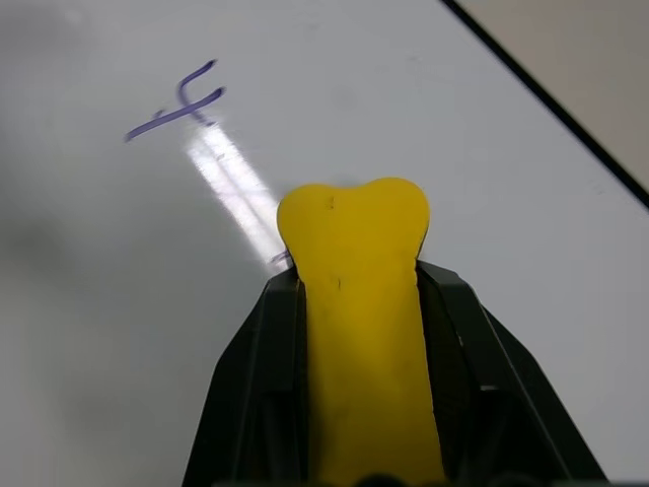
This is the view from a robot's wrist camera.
Prompt: distance camera pixel (175, 148)
Response: 12.0 centimeters.

Prompt: Estimate depth: pixel (499, 365).
Response: 6.5 centimeters.

Prompt: Could you estimate how far pixel (244, 113) is from the camera?
Response: 12.4 centimeters.

Prompt: farther from camera: pixel (189, 135) or pixel (406, 407)?
Response: Pixel (189, 135).

Prompt: what is distance of pixel (312, 416) to the camera
Response: 7.8 centimeters.

Prompt: If I'm looking through this camera, how far away is pixel (464, 44)?
Response: 13.5 centimeters.

